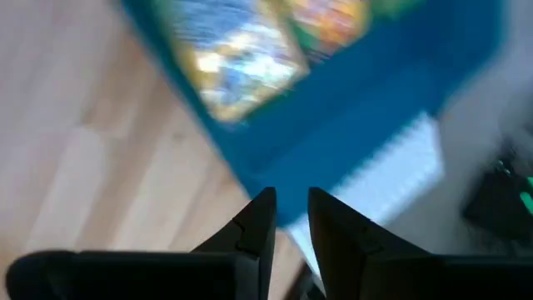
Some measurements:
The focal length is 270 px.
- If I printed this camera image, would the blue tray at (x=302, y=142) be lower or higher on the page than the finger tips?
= Higher
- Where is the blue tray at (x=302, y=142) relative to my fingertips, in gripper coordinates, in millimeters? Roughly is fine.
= right: 22, down: 23 and forward: 138
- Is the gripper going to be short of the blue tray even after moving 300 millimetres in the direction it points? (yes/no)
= No
